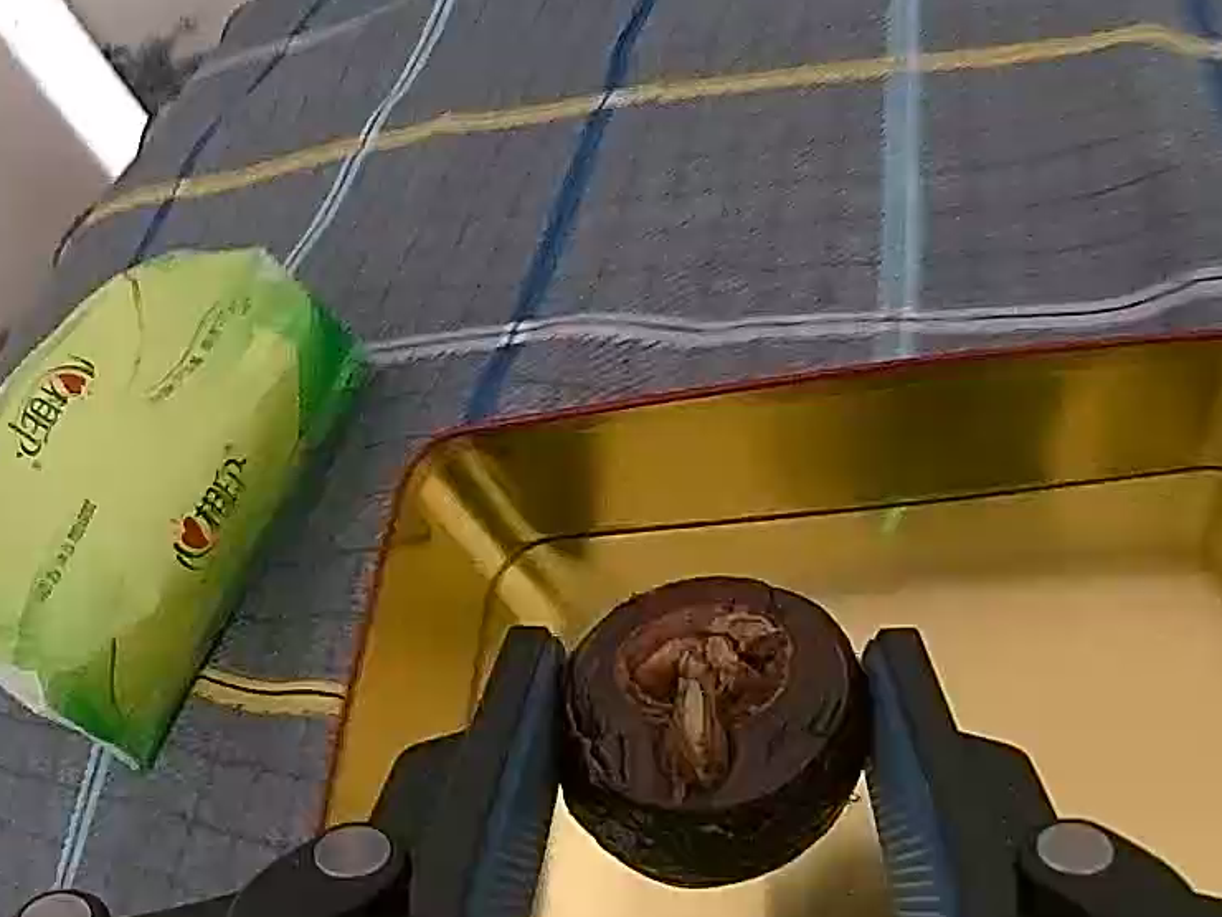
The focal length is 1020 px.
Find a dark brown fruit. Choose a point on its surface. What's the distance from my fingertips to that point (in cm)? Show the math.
Where the fingertips would meet: at (714, 662), depth ~ 13.1 cm
Dark brown fruit: at (717, 704), depth ~ 10.0 cm
Ahead = object depth - fingertip depth = 10.0 - 13.1 = -3.1 cm
Right of the fingertips ~ 0.0 cm
Down from the fingertips ~ -0.4 cm
Total distance = sqrt(ahead**2 + right**2 + down**2) = sqrt((-3.1)**2 + 0.0**2 + (-0.4)**2) = 3.1 cm
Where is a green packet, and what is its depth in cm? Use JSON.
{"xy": [129, 465], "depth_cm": 22.1}
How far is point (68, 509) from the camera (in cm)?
21.2
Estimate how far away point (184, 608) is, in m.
0.22
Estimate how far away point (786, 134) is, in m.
0.30
